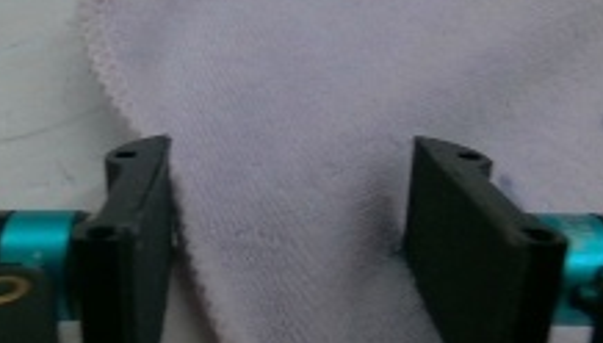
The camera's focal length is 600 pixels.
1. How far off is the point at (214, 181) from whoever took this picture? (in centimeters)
9.7 centimeters
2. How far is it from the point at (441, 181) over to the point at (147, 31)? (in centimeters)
6.2 centimeters
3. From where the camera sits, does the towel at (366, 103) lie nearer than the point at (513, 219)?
No
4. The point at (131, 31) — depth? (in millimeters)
111 millimeters
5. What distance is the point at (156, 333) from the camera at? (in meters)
0.081 meters
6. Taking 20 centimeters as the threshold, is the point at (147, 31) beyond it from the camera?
No
